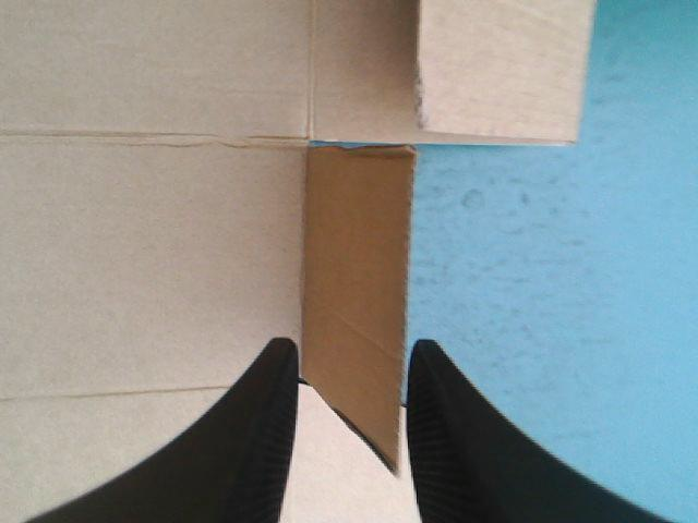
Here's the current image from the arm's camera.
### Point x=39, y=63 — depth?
Somewhere near 0.183 meters.

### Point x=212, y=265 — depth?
Somewhere near 0.207 meters.

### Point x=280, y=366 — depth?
Somewhere near 0.102 meters.

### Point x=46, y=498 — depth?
Somewhere near 0.211 meters.

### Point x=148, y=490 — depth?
Somewhere near 0.064 meters.

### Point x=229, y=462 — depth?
Somewhere near 0.072 meters.

